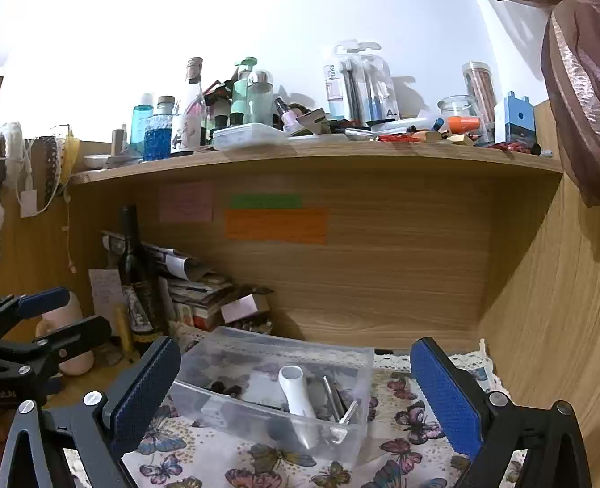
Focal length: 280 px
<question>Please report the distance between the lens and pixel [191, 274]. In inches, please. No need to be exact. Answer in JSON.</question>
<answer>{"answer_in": 20}</answer>
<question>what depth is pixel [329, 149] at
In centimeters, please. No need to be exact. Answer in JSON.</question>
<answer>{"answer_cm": 27}</answer>
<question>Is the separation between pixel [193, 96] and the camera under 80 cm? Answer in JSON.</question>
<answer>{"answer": true}</answer>
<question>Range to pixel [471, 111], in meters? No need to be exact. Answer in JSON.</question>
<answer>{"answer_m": 0.31}</answer>
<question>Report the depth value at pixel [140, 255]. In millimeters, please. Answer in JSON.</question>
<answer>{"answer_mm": 416}</answer>
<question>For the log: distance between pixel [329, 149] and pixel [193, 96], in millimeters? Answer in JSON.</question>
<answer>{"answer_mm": 240}</answer>
